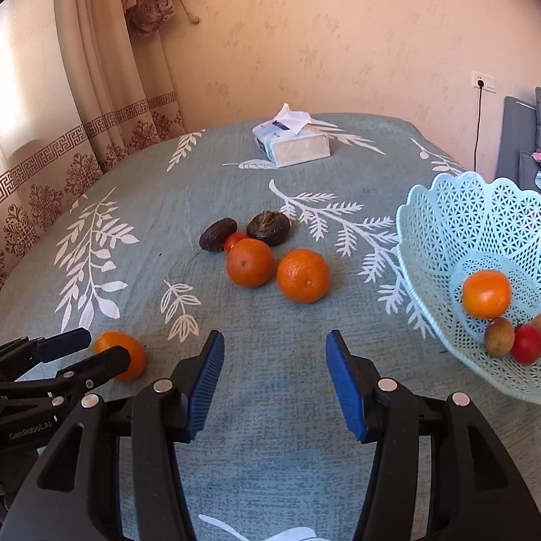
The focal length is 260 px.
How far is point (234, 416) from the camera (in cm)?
13.7
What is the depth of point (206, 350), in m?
0.10
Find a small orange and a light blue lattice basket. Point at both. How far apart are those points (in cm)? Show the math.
Small orange: at (304, 275), depth: about 17.4 cm
Light blue lattice basket: at (463, 226), depth: about 19.1 cm
Gap in the image plane: about 16.7 cm
Depth gap = 19.1 - 17.4 = 1.7 cm
Distance = sqrt(gap in the image plane^2 + depth gap^2) = sqrt(16.7^2 + 1.7^2) = 16.8 cm
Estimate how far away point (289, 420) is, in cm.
13.1
